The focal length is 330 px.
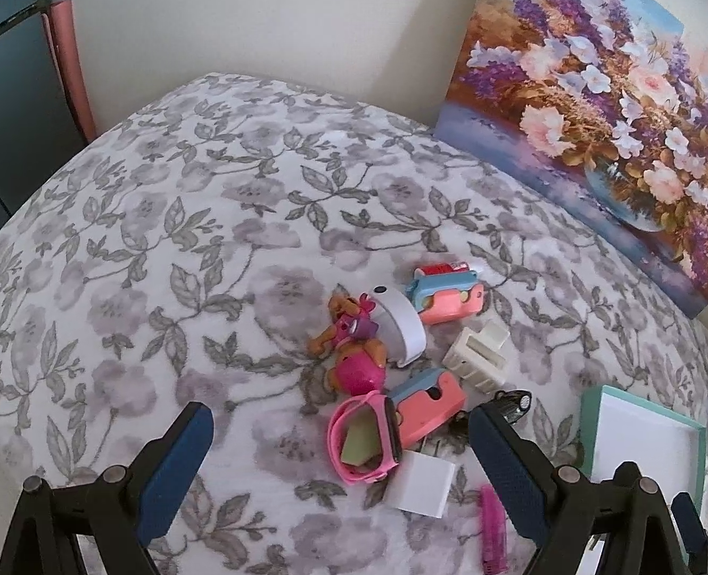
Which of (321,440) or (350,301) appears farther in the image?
(350,301)

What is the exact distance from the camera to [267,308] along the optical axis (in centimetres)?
26.6

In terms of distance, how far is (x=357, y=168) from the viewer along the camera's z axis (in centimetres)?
38.5

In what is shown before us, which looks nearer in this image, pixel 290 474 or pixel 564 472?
pixel 564 472

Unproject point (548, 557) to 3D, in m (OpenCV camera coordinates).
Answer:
(0.040, 0.052, 0.039)

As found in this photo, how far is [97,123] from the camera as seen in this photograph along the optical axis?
92.0cm

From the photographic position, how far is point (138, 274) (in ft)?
0.878

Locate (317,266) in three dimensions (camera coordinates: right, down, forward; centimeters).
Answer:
(-3.3, -1.9, 29.4)

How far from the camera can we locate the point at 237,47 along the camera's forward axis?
1.696 ft

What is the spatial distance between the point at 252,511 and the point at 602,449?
0.326 metres

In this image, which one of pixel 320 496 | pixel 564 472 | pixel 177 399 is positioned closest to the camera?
pixel 564 472

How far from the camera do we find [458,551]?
0.579 feet

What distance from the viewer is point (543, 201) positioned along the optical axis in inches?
16.30

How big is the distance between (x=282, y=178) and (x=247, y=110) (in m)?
0.199

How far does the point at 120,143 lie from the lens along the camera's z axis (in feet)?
1.273

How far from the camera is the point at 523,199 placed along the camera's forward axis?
404 mm

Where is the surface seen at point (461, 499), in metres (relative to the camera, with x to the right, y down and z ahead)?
(0.084, 0.158, 0.201)

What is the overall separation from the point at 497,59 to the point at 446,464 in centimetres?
47.2

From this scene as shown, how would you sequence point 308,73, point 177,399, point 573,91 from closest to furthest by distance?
1. point 177,399
2. point 573,91
3. point 308,73

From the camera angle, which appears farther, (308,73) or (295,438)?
(308,73)

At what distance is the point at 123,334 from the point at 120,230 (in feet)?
0.450

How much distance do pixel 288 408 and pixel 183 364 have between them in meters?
0.093

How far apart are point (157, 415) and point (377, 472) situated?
0.170 meters
